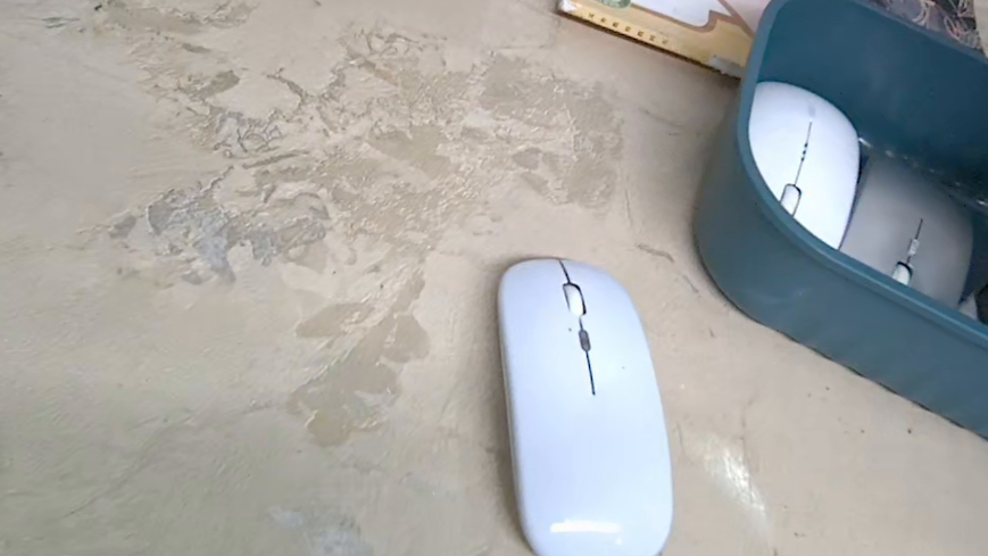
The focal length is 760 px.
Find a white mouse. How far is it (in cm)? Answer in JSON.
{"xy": [590, 437], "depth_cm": 25.2}
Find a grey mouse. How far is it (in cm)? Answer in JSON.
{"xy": [910, 233], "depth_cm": 35.3}
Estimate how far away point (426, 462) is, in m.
0.261
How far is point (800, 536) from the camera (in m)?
0.279
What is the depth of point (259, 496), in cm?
24.2
